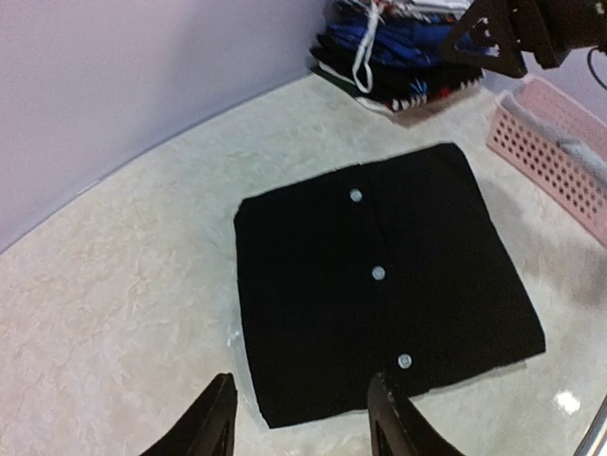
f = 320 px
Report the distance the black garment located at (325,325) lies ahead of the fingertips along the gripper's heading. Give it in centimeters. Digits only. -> 15.3
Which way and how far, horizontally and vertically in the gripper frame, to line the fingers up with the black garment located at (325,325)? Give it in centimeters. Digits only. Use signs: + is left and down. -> [-2.1, 11.3]
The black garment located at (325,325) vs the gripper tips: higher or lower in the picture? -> higher
